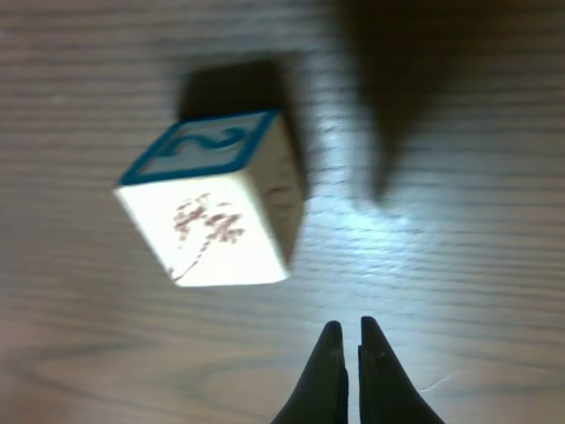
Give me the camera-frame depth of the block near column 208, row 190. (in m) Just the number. 0.07
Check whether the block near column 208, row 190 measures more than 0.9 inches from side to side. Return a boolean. True
